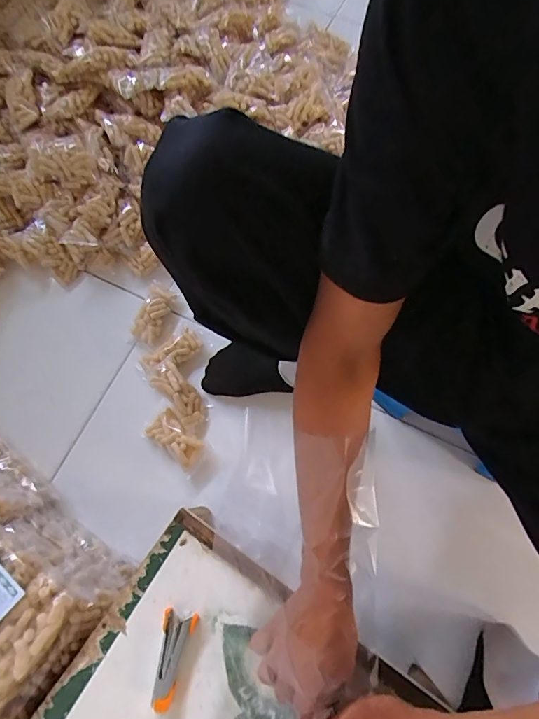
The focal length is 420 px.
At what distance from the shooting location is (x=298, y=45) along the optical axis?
0.887 metres

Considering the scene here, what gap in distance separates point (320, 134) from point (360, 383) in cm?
60.1

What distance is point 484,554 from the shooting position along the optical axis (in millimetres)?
644

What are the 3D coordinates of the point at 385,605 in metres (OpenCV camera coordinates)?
(0.174, 0.372, 0.636)

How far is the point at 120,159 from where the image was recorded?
773 mm

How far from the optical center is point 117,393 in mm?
757

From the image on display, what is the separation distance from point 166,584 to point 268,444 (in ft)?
0.839

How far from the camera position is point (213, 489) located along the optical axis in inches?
26.08

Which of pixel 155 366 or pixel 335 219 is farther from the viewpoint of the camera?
pixel 155 366

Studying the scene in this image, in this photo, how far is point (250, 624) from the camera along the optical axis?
0.477 meters

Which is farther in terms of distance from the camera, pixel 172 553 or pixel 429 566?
pixel 429 566

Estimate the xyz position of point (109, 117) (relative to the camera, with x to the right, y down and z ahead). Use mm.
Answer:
(-291, -438, 765)

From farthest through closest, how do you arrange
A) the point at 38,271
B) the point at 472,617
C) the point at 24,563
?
the point at 38,271, the point at 472,617, the point at 24,563

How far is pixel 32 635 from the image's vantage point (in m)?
0.449

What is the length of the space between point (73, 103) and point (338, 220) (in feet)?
2.305

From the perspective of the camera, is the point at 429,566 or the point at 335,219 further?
the point at 429,566

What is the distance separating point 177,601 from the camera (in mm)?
486

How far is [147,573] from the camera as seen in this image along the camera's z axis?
49.4 cm

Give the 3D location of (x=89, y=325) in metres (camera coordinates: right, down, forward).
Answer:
(-0.342, -0.063, 0.799)

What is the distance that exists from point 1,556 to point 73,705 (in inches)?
6.95

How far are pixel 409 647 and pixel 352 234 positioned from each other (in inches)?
24.28

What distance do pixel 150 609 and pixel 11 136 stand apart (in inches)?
32.51

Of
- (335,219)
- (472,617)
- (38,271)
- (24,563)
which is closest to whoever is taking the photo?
(335,219)
